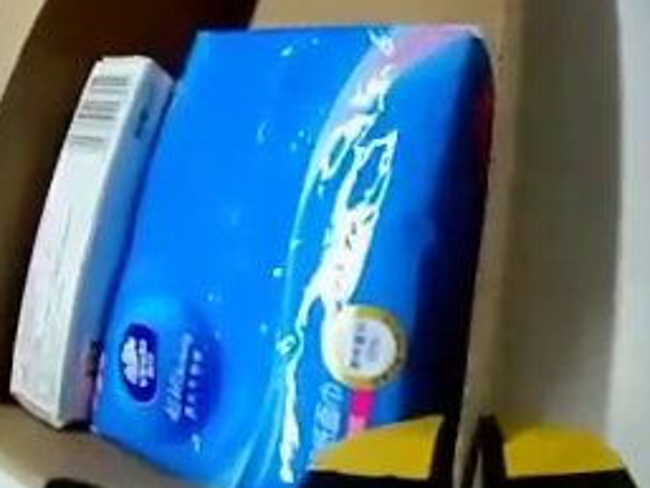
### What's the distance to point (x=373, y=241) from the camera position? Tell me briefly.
In this image, the depth of point (x=373, y=241) is roughly 12 cm.

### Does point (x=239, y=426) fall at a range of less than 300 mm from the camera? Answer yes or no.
Yes.

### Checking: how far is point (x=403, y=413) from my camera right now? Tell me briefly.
The estimated depth of point (x=403, y=413) from the camera is 12 cm.

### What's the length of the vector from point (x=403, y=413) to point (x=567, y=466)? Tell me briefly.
The estimated distance from point (x=567, y=466) to point (x=403, y=413) is 5 cm.

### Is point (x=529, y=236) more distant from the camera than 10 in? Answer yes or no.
No.

